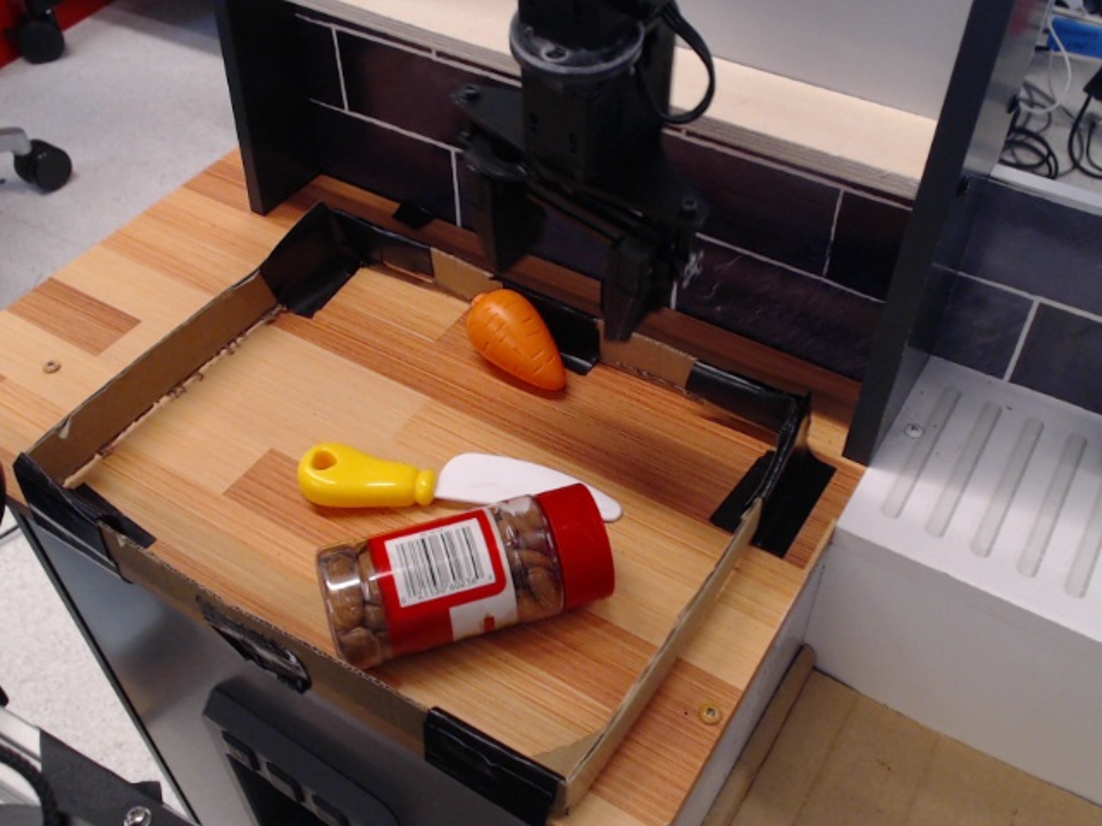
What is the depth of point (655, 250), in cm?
33.9
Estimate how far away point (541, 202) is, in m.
0.369
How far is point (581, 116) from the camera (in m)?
0.315
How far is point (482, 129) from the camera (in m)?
0.373
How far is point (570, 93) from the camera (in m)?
0.312
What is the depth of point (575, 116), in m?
0.317
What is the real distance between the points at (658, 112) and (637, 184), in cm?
2.9
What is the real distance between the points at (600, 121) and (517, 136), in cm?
4.1
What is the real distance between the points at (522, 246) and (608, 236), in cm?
5.9
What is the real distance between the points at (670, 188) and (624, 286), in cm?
3.6
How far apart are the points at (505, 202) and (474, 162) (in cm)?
2.0
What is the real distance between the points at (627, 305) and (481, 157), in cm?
7.4
